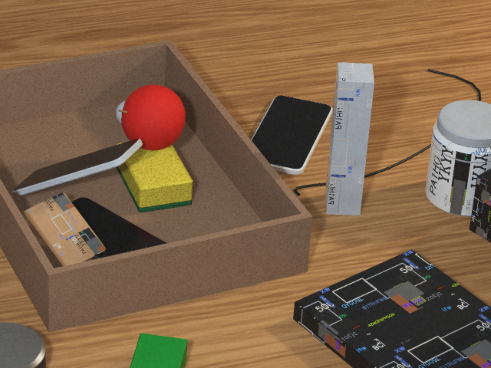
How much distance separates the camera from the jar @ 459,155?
2.13 m
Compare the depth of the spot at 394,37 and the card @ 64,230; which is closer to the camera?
the card @ 64,230
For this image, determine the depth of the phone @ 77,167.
2.12 m
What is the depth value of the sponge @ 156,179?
2.15 m
